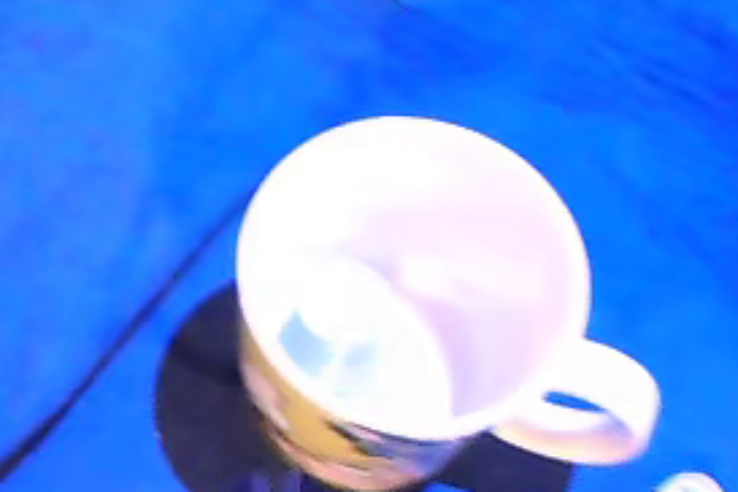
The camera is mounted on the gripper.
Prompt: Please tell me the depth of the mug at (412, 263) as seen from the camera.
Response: 28.6 centimeters.

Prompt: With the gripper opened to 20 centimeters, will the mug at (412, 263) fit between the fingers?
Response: Yes.

